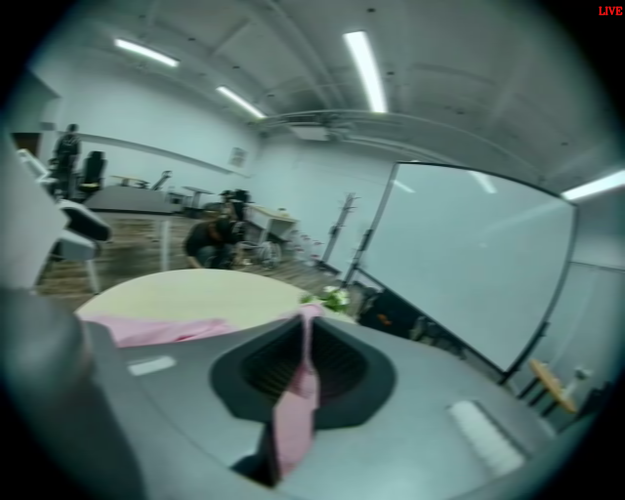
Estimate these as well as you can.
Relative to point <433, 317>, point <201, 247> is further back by 0.66m.
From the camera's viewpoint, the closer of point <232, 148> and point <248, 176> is point <232, 148>.
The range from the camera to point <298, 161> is 3.66m.
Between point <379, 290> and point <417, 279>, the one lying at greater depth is point <379, 290>.
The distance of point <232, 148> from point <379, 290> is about 5.38m.
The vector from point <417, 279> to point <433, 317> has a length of 0.24m.
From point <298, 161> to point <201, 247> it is 3.38m.
